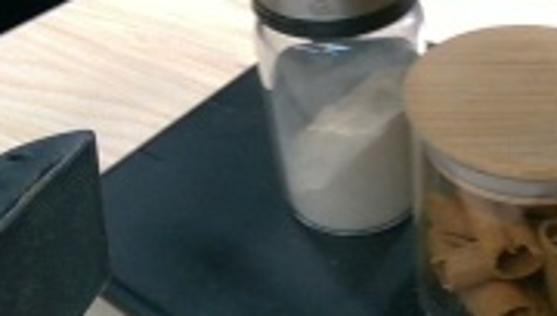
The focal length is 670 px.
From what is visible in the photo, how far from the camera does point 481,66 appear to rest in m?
0.181

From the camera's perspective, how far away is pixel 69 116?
1.182ft

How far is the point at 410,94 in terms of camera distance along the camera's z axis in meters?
0.176

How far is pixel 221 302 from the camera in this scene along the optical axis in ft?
0.786

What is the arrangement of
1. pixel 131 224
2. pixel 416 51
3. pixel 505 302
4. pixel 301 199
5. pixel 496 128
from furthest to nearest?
pixel 131 224 > pixel 301 199 > pixel 416 51 > pixel 505 302 > pixel 496 128

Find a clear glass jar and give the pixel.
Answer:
(524,190)

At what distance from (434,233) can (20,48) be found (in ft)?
1.042

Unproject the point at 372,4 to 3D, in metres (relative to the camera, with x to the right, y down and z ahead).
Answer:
(0.028, -0.045, 0.194)

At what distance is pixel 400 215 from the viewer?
250mm

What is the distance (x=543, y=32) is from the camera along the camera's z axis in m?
0.191

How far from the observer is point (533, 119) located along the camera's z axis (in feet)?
0.532

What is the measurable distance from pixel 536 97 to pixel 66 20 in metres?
0.352

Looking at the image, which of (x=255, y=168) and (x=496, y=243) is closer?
(x=496, y=243)

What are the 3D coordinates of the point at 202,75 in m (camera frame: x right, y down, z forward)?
(-0.041, -0.046, 0.376)

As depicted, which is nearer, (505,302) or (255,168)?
(505,302)

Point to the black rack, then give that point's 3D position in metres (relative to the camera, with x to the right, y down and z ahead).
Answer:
(199, 267), at (-0.028, 0.040, 0.253)

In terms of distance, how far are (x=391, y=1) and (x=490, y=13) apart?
0.220m

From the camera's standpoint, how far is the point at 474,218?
176 millimetres

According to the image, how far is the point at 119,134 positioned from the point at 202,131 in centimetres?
5.4
